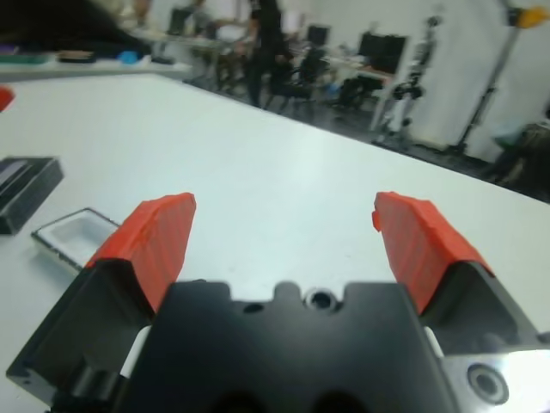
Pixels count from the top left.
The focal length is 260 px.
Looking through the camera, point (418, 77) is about 2.619 meters away.
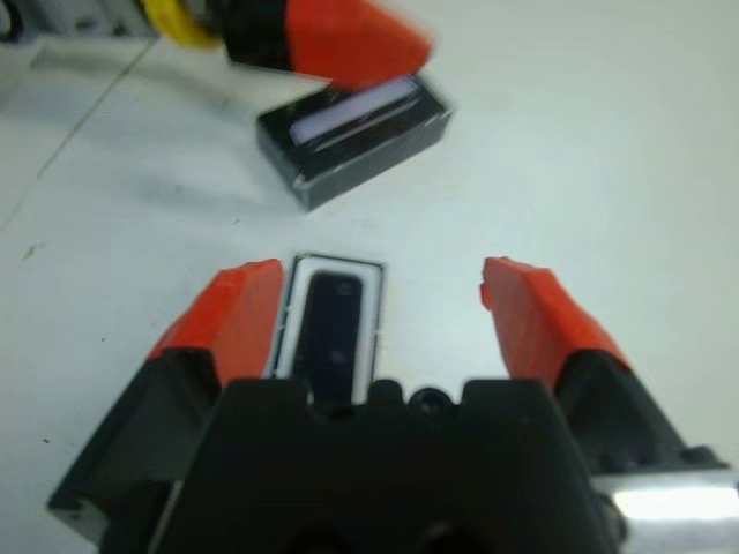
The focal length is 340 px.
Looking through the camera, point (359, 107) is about 0.202 meters away.
